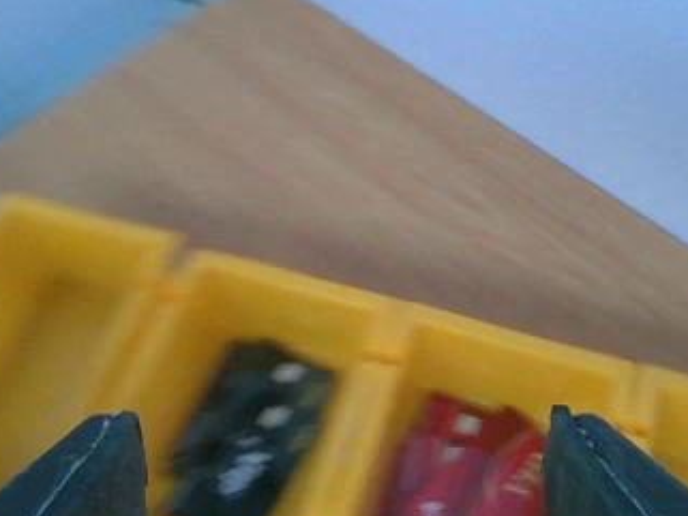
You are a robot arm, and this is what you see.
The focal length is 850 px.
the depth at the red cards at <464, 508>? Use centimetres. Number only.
44.7
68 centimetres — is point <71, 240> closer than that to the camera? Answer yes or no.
yes
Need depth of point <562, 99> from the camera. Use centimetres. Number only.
54.4
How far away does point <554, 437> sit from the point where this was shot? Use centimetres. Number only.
9.4
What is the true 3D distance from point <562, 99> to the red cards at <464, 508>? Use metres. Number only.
0.263
